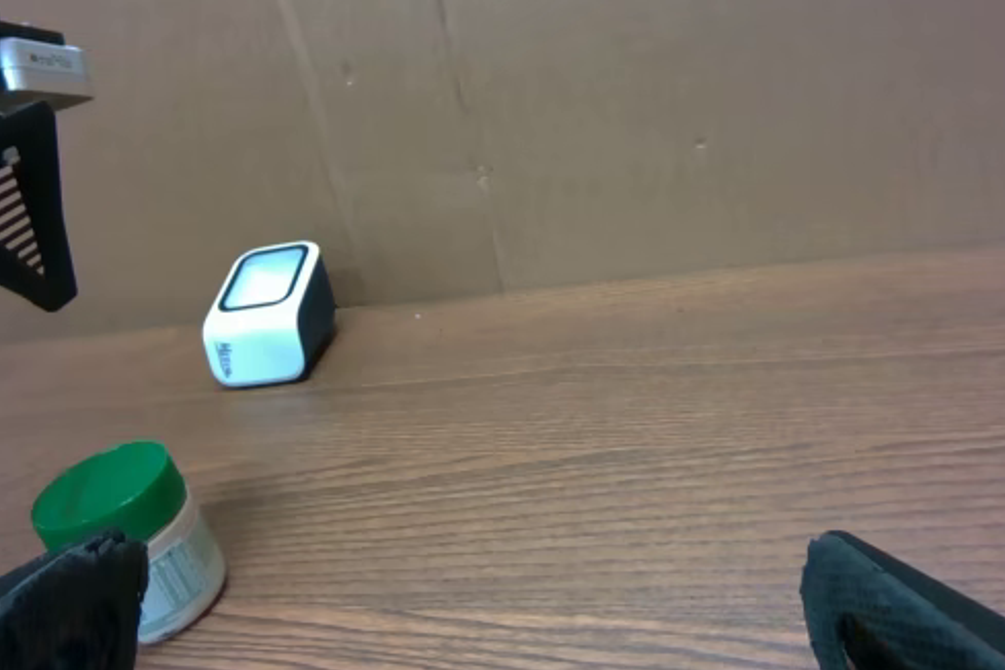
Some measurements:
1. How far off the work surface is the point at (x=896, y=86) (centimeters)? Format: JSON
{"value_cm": 13.6}
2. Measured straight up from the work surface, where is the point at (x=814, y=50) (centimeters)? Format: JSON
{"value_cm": 17.4}
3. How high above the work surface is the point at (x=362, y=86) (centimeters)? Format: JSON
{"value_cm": 21.3}
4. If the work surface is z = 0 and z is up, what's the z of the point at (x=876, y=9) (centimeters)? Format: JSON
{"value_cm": 19.5}
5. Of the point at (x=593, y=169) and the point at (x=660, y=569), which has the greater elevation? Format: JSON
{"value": "point at (x=593, y=169)"}
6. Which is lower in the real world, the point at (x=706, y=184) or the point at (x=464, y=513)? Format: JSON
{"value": "point at (x=464, y=513)"}
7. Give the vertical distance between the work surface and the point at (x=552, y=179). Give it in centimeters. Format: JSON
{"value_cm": 10.3}
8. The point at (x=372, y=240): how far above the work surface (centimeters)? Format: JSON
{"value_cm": 6.8}
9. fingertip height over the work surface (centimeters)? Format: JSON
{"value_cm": 18.6}
